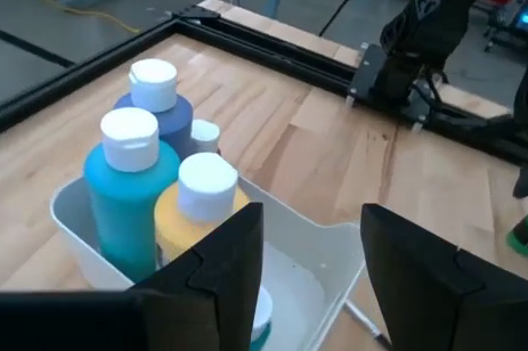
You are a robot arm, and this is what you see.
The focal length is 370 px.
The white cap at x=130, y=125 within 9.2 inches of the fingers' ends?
yep
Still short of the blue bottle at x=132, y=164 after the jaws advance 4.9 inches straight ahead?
nope
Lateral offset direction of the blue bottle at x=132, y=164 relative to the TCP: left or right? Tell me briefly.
Left, that's it.
